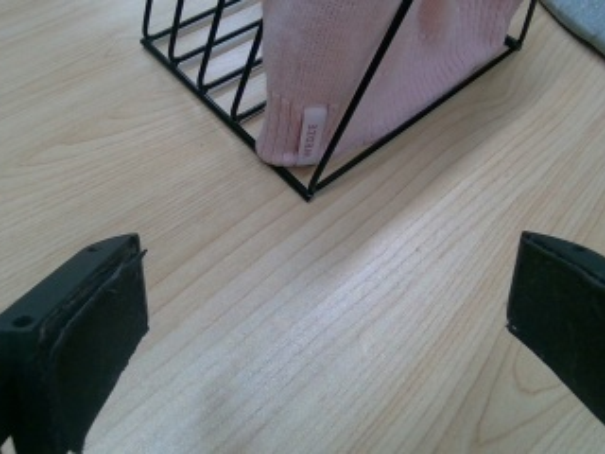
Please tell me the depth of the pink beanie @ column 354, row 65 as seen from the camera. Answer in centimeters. 16.1cm
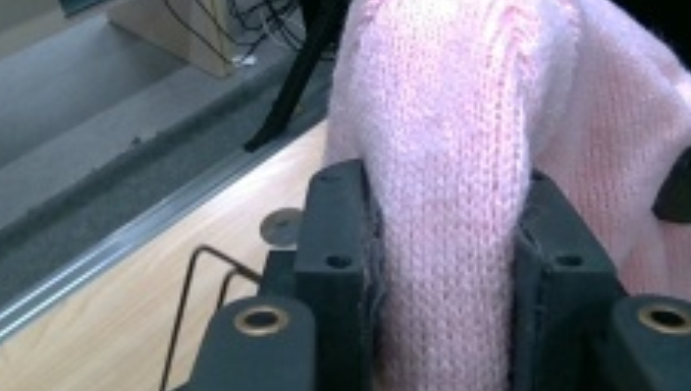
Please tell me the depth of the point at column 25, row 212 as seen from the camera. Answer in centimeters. 149.8cm
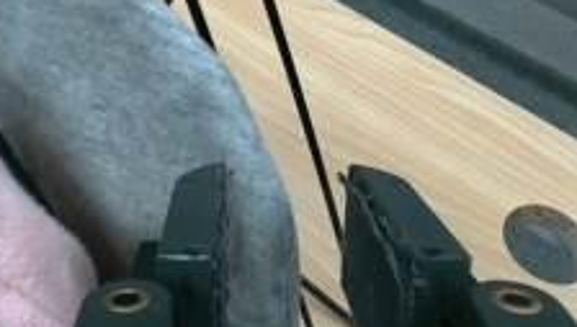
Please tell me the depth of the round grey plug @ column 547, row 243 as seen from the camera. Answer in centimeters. 32.5cm
